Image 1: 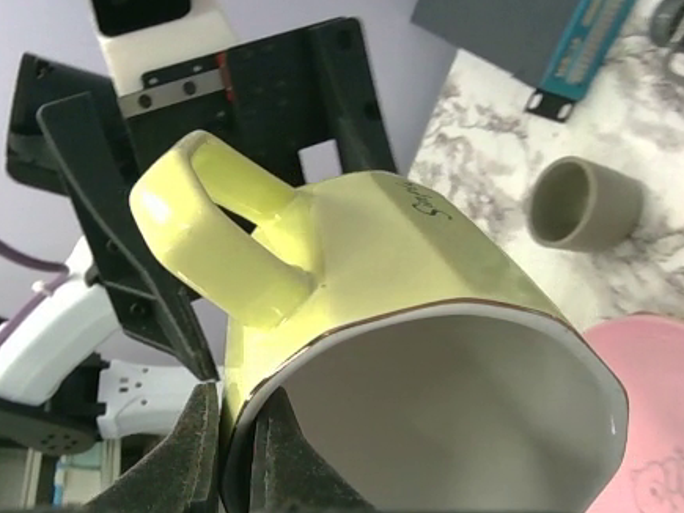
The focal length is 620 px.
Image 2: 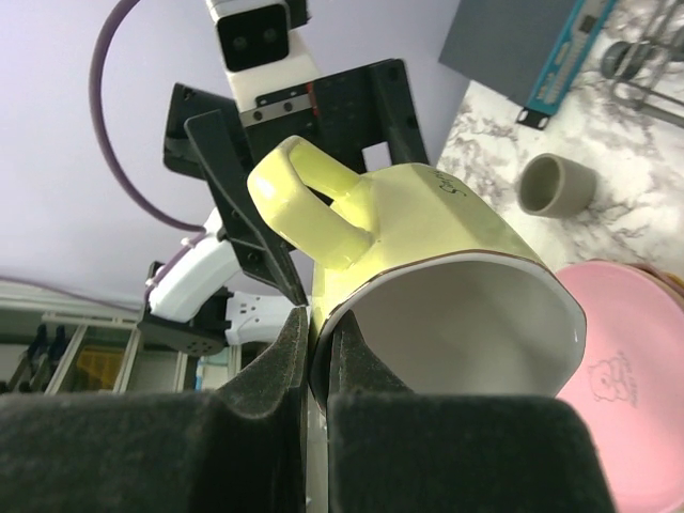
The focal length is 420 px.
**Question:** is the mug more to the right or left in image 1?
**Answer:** right

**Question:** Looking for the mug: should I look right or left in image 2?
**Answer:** right

